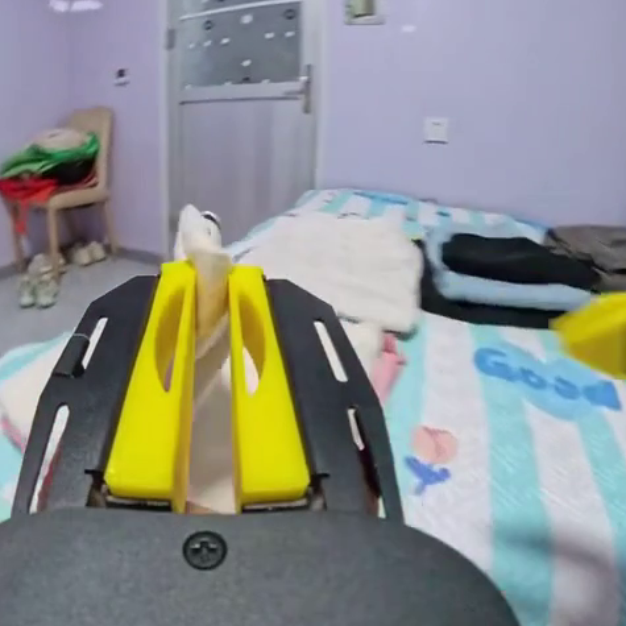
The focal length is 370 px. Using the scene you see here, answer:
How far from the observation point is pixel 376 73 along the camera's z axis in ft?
5.314

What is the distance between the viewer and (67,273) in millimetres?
2148

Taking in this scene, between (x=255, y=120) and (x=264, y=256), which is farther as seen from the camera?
(x=255, y=120)

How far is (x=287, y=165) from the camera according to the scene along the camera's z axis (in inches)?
77.95

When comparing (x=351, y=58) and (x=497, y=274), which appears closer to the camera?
(x=497, y=274)

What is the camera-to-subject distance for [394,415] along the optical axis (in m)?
0.489

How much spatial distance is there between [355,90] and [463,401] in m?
1.688

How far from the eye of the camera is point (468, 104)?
5.148 ft

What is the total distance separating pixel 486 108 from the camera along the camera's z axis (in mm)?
1552

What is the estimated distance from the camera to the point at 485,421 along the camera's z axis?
1.671ft

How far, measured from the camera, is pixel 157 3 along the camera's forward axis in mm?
1629

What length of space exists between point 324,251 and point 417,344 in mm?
342

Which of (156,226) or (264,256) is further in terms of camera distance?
(156,226)

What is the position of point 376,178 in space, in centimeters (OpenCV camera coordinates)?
(35.1, -68.3, 187.1)

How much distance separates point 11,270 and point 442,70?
2.928 meters

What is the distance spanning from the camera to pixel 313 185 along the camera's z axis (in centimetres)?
198.9

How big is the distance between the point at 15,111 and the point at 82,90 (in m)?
0.550

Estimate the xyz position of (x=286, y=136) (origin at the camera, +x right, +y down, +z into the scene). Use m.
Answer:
(-0.113, -0.966, 1.904)

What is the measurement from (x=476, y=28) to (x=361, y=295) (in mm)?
1602

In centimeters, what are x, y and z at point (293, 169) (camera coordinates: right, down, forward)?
(-8.8, -79.5, 197.8)

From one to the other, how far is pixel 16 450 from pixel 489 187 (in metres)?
2.000
